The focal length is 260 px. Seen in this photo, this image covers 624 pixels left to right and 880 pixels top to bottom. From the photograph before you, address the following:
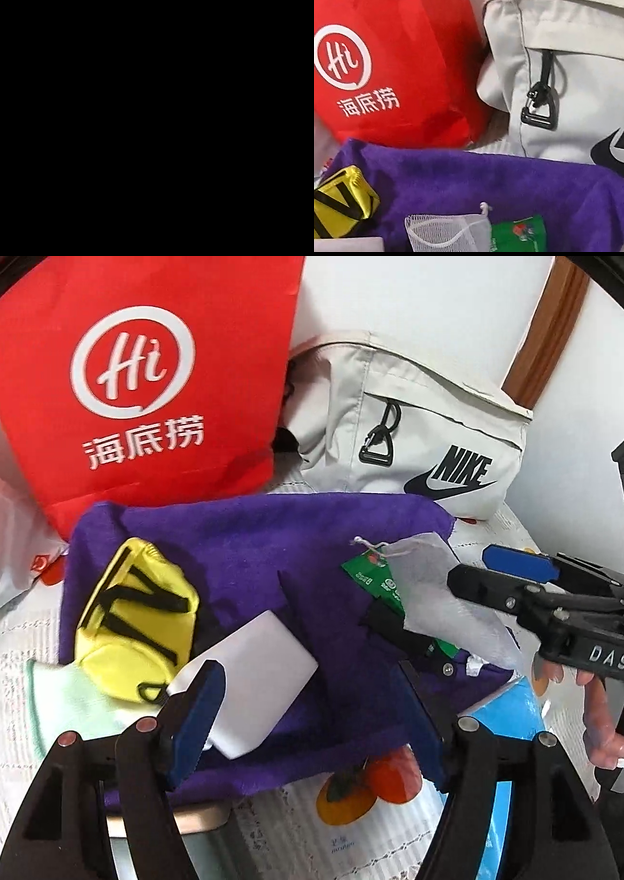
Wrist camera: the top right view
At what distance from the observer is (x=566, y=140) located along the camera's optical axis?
206 millimetres

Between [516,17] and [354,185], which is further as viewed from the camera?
[354,185]

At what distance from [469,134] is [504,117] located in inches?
2.49

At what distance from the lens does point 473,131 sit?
29.9 cm

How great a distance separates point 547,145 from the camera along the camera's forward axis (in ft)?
0.727

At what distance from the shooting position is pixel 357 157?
1.031ft

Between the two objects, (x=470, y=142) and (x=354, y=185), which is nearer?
(x=354, y=185)

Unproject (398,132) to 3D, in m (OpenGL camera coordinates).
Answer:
(-0.085, -0.006, -0.311)

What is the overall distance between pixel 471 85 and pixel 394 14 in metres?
0.116

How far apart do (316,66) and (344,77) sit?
45mm

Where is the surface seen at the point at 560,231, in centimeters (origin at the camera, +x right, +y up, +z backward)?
(7.4, -8.3, -18.8)

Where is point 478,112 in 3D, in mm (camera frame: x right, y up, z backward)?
(10, 15, -303)

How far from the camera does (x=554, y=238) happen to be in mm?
186

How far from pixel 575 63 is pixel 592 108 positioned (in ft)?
0.119

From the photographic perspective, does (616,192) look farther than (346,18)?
No

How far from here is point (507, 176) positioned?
0.236 metres

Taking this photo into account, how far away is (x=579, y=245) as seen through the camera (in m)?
0.163

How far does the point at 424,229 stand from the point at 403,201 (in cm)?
17.2

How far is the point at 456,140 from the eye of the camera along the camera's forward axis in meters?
0.302

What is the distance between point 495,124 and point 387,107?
13.5 cm

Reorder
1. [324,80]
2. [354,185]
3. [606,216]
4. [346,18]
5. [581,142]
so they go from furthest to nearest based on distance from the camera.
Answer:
1. [324,80]
2. [354,185]
3. [346,18]
4. [581,142]
5. [606,216]

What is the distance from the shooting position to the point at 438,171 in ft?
0.884

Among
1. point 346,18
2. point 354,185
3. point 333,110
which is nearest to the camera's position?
point 346,18
